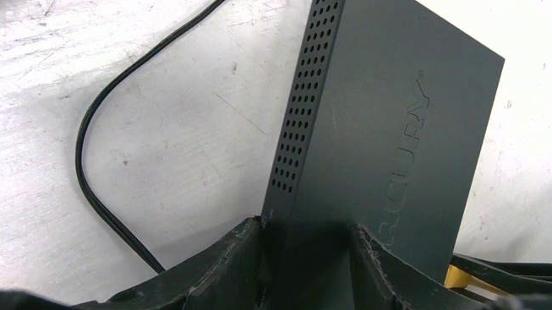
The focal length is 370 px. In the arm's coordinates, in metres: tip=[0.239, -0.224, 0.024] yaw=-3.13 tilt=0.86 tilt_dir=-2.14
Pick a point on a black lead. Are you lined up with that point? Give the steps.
Black lead: at (80, 159)
Going straight down, the gripper lands at: (304, 228)
Error right in the picture ≈ -0.075 m
Error up in the picture ≈ 0.032 m
Picture right, in the arm's axes = (cos(yaw), sin(yaw)) = (cos(-3.13), sin(-3.13)) = (-1.000, -0.012)
Picture up, in the arm's axes = (-sin(yaw), cos(yaw)) = (0.012, -1.000)
Move = error right × picture right + error up × picture up = -0.075 × (-1.000, -0.012) + 0.032 × (0.012, -1.000) = (0.075, -0.031) m
New position = tip + move = (0.239, -0.224) + (0.075, -0.031) = (0.314, -0.255) m
Length of the move = √(0.075² + (-0.031)²) = 0.081 m
Lined up (within 0.02 m)? 0.081 ≥ 0.02, so no
